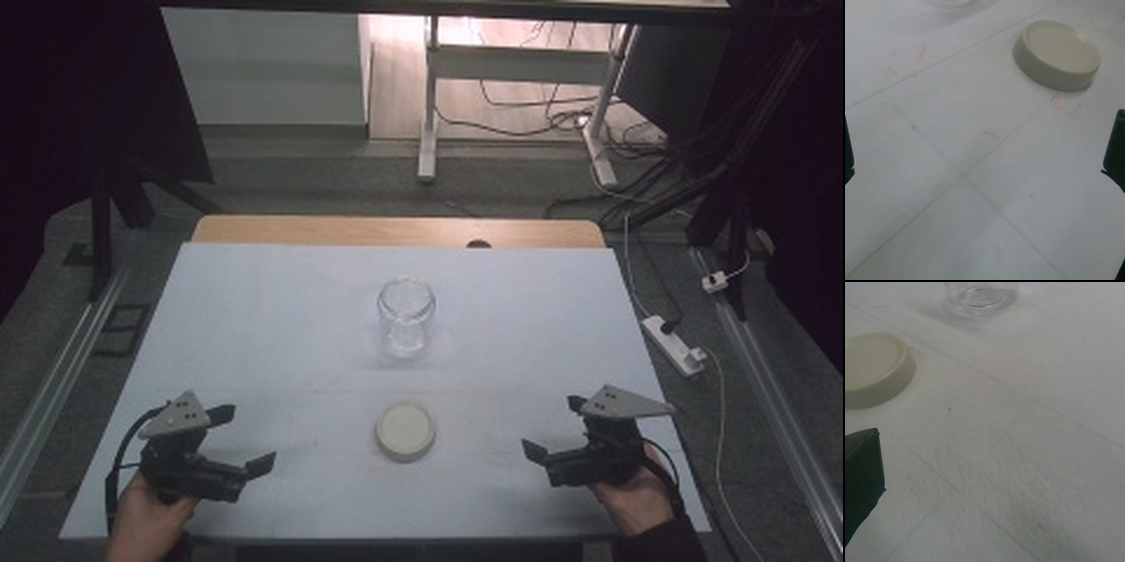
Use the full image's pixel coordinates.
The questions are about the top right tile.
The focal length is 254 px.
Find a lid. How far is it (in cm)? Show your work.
Location: (1056, 55)
Opposite edges: (1019, 37), (1094, 74)
Apparent span = √((1094 - 1019)² + (74 - 37)²) = 84 px
True span ≈ 7.8 cm
Depth = focal length · true span / apparent span = 254 · 7.8 / 84 = 23.6 cm
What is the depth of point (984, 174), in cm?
17.3
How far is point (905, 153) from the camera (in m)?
0.171
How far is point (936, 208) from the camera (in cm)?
15.4
